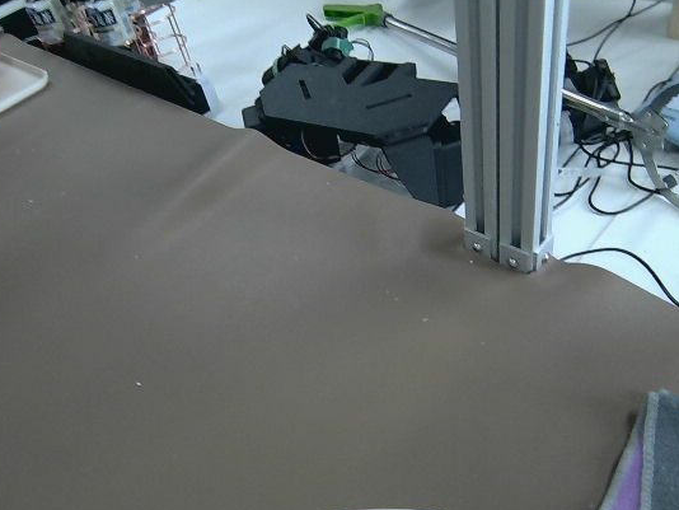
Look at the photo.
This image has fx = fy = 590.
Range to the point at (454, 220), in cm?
About 54.2 cm.
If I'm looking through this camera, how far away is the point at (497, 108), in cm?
About 40.3 cm.
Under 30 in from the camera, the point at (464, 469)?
Yes.
